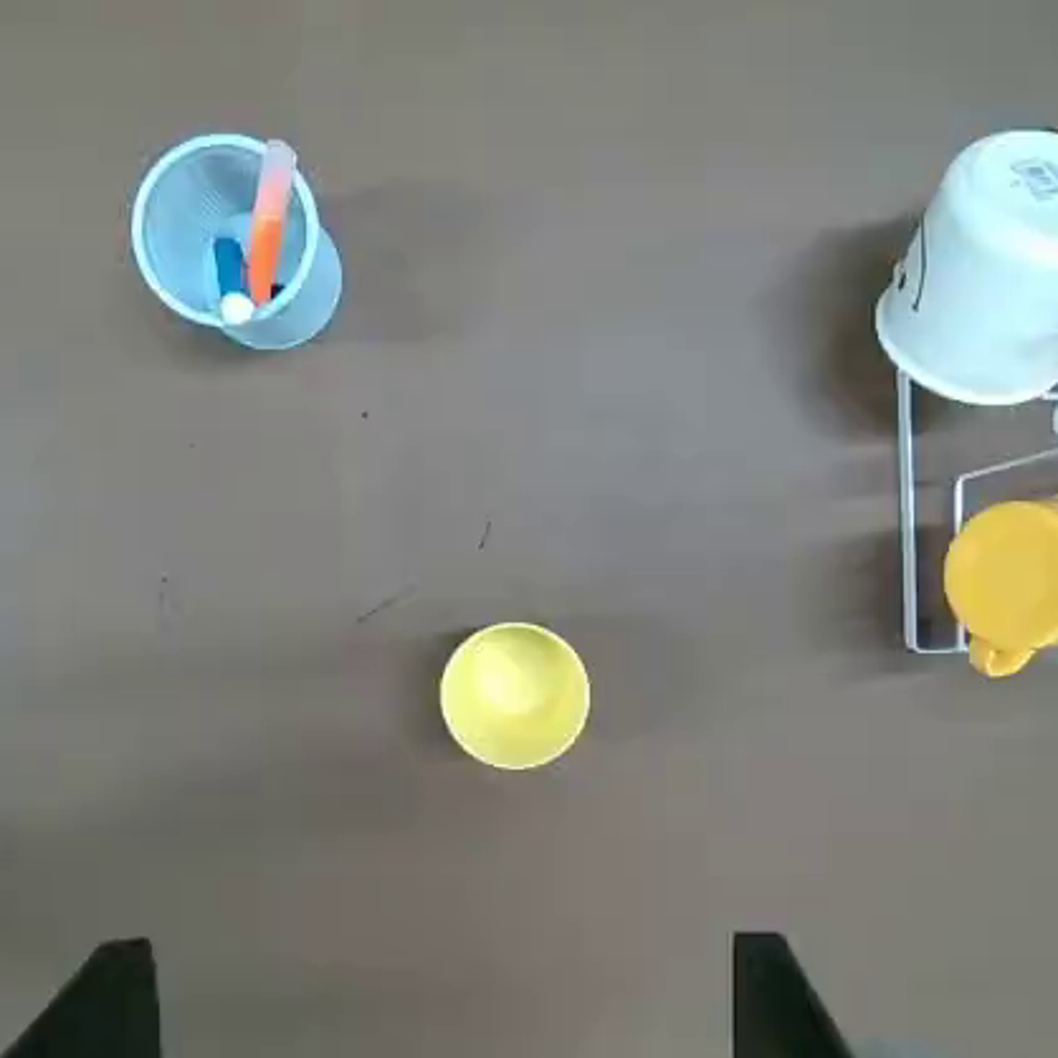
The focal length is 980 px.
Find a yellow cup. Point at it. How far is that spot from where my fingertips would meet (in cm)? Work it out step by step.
Where the fingertips would meet: pixel (453, 940), depth ≈ 15.6 cm
Yellow cup: pixel (515, 694), depth ≈ 55.7 cm
Forward = object depth - fingertip depth = 55.7 - 15.6 = 40.1 cm
Right of the fingertips ≈ 1.3 cm
Down from the fingertips ≈ 0.1 cm
Total distance = √(forward² + right² + down²) = √(40.1² + 1.3² + 0.1²) = 40.1 cm
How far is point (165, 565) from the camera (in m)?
0.581
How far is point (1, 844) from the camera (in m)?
0.601
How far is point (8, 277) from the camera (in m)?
0.565
